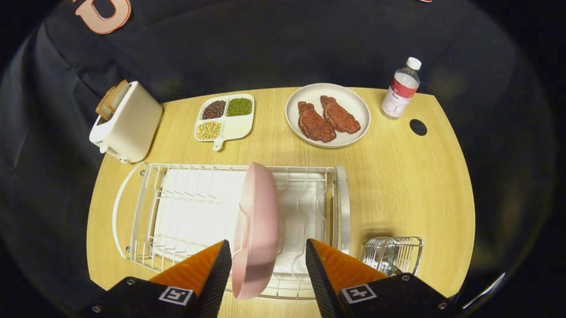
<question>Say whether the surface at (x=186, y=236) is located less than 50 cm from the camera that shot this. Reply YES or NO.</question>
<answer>YES</answer>
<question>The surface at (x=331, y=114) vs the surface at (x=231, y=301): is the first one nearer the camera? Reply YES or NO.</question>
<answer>NO</answer>
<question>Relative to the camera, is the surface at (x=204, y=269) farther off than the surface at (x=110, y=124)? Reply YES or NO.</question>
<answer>NO</answer>
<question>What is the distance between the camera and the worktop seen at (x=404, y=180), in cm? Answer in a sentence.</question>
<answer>I'd estimate 35.2 cm.</answer>
